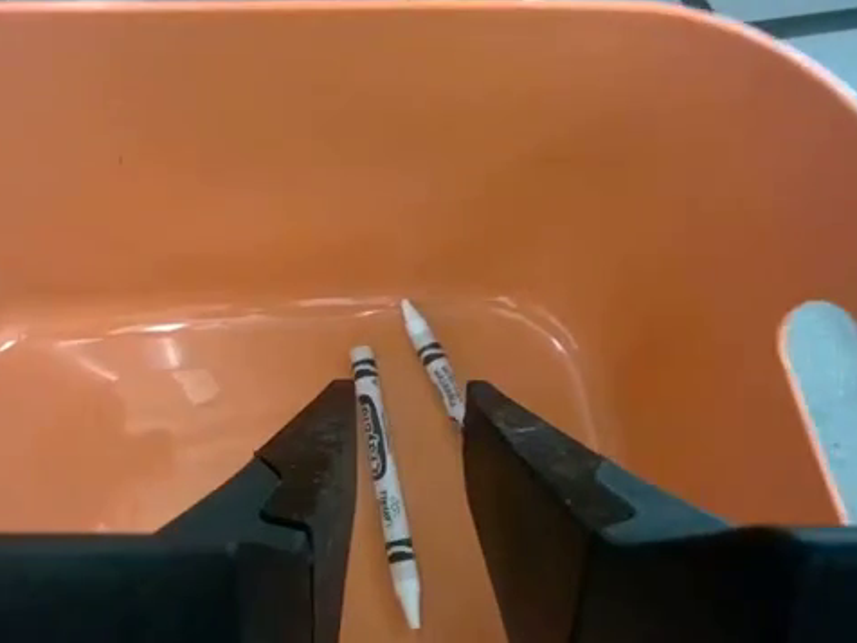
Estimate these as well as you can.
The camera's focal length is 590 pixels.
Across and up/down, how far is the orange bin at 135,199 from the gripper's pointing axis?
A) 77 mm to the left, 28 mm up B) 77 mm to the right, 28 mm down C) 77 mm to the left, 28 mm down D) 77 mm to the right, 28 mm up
A

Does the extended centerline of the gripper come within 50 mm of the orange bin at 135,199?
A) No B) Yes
A

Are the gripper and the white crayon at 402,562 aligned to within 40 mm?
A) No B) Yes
A

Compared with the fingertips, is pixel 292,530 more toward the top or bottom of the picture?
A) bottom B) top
A

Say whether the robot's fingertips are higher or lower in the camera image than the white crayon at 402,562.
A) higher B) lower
A

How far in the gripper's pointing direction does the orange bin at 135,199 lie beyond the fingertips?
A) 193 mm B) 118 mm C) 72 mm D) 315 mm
C

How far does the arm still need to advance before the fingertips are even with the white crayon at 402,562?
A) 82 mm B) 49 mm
B

